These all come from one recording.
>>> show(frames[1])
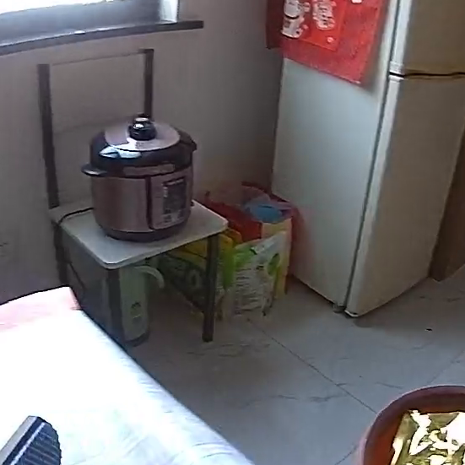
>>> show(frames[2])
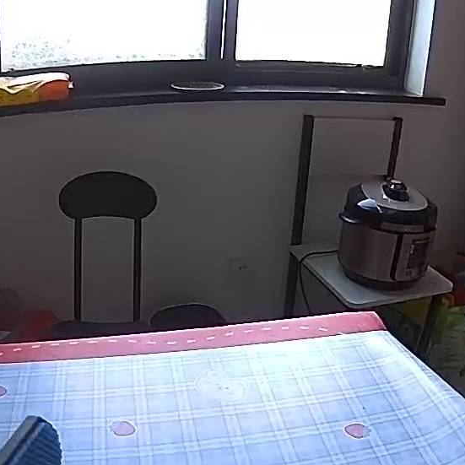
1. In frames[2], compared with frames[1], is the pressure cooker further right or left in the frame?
Right.
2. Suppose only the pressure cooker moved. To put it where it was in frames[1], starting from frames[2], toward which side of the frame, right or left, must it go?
Left.
